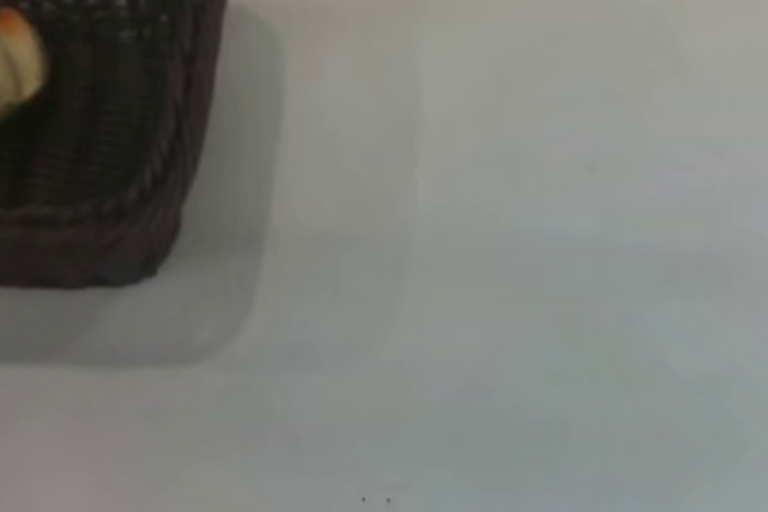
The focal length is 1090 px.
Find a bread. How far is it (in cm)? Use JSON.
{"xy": [4, 67], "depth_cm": 45.1}
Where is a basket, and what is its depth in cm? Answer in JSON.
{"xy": [99, 167], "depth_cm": 48.5}
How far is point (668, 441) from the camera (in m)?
0.457
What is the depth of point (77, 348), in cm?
46.1
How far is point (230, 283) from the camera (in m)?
0.478
